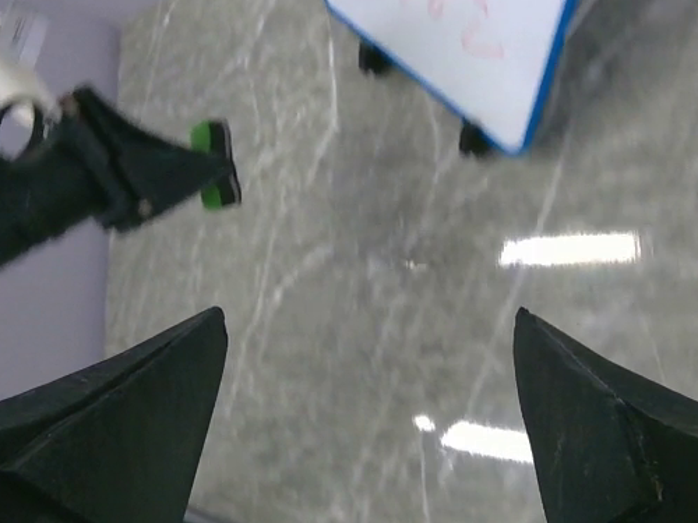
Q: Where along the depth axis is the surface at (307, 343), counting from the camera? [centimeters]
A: 57.9 centimeters
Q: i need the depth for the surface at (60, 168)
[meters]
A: 0.368 meters
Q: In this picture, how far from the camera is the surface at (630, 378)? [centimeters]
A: 9.3 centimeters
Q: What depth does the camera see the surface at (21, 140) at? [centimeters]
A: 81.5 centimeters
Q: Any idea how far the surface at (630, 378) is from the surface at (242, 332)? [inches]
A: 23.1 inches
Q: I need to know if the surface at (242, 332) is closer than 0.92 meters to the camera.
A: yep
